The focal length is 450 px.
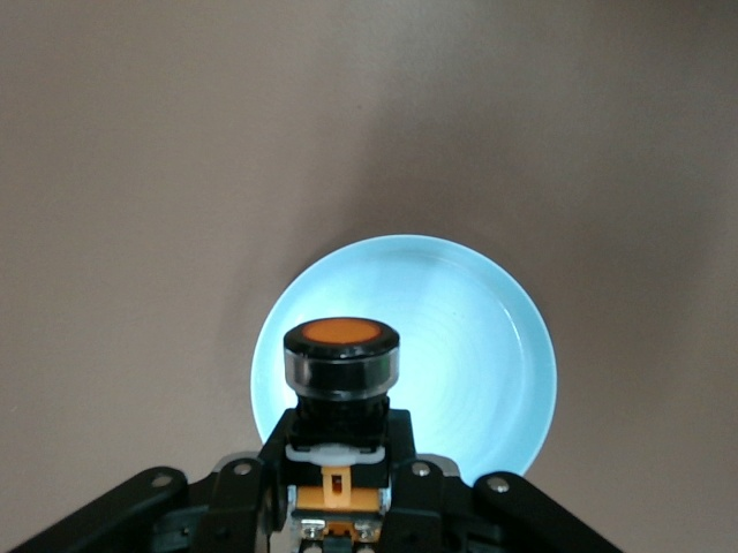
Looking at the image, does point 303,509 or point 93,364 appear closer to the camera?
point 303,509

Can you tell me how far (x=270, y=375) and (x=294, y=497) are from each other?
0.151 meters

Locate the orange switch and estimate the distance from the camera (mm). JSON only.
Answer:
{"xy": [341, 346], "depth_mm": 129}

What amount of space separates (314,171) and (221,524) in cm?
22.2

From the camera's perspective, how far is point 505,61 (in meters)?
0.272

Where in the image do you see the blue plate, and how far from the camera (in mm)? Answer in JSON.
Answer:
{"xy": [461, 334], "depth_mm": 281}

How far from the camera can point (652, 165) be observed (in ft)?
0.916

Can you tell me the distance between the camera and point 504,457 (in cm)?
28.6

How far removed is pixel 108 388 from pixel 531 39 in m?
0.345

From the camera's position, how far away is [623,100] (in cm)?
27.5

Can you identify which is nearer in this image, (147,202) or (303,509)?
(303,509)

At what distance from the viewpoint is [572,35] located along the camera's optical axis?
27.1cm

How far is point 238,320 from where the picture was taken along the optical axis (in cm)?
28.4

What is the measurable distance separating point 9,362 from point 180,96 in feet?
0.663

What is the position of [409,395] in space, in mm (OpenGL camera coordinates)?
(24, -73, -285)

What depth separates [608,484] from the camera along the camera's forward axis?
0.299 m

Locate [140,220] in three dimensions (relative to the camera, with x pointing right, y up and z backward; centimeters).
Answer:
(-14.5, 3.8, -27.8)

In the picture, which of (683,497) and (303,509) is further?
(683,497)

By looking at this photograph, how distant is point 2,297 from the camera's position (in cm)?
28.1
